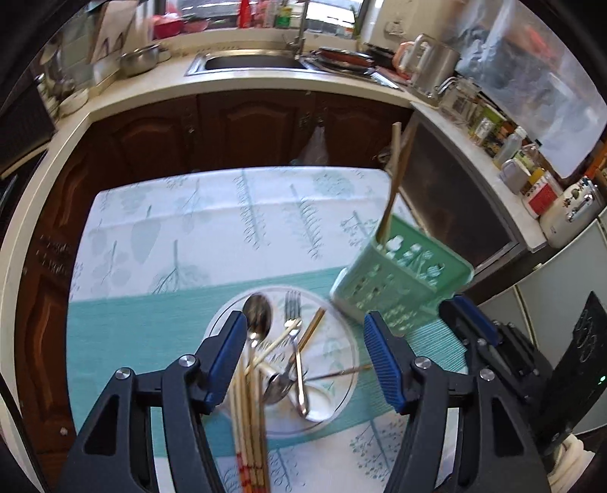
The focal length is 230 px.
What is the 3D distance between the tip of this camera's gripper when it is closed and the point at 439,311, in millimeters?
123

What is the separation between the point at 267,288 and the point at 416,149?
2.377 ft

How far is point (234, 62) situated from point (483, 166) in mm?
906

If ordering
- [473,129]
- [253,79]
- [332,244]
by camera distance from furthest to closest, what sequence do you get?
[473,129] > [253,79] > [332,244]

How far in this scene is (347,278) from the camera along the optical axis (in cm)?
27.0

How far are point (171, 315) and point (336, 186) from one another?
0.366 m

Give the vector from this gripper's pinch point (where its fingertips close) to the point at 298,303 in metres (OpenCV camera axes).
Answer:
(-0.004, 0.027, 0.178)

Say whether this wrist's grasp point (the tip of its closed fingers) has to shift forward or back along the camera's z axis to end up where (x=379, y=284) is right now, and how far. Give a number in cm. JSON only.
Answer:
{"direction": "forward", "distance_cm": 10.5}

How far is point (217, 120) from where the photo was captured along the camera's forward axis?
567 millimetres

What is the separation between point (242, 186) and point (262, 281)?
187 millimetres

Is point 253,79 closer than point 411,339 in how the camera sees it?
No

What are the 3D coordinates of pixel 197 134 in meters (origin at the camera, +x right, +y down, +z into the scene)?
(-0.313, -0.366, 0.578)

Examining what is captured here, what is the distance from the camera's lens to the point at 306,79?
1.700ft

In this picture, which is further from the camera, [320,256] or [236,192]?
[236,192]

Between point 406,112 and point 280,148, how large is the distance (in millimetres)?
487

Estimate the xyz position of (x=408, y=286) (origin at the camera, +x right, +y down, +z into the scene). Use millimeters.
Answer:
(104, 29, 211)

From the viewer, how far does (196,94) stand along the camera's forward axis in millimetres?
471

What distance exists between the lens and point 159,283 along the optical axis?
28.3 cm

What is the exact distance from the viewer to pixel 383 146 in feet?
2.665

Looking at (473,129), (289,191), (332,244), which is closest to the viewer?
(332,244)

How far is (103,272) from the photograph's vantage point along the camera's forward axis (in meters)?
0.267

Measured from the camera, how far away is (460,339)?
5.60 inches

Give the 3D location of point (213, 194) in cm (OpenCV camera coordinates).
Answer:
(-15.5, -11.0, 37.6)

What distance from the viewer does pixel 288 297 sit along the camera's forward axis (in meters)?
0.310

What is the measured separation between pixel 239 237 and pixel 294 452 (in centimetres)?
30.9

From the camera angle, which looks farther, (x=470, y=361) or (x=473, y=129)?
(x=473, y=129)

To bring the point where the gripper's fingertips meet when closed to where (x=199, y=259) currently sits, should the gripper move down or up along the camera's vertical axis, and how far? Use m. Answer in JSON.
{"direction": "up", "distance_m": 0.031}
